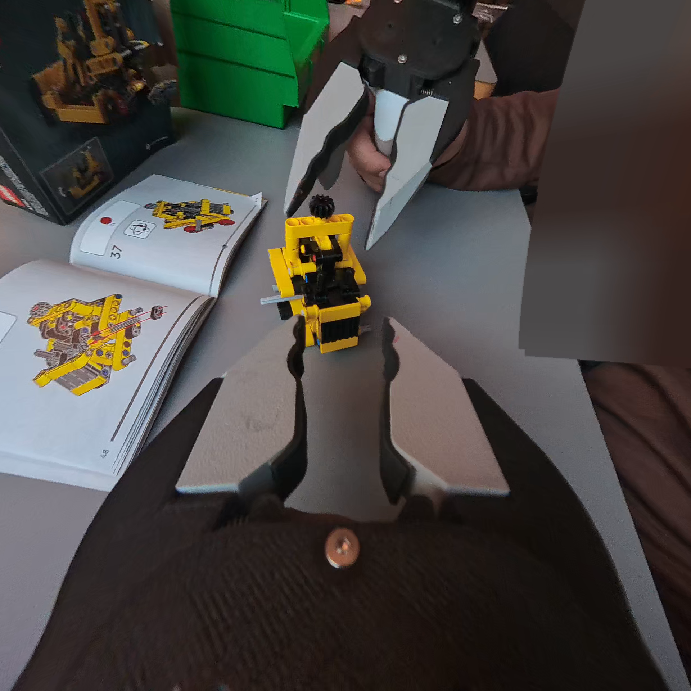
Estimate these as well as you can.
So how far away from us is the green bin at (243, 63) in this picture? I need it in centimetres.
Answer:
~27.9 centimeters.
Distance of the point at (102, 246) from the lens? I need it in centimetres.
Answer:
~19.7 centimeters.
Determine whether the point at (409, 194) is positioned farther from the camera than the black gear at (322, 205).
Answer:
Yes.
Which is nearer to us in this shot, the grey table at (448, 299) or the open instruction booklet at (130, 299)?
Answer:
The open instruction booklet.
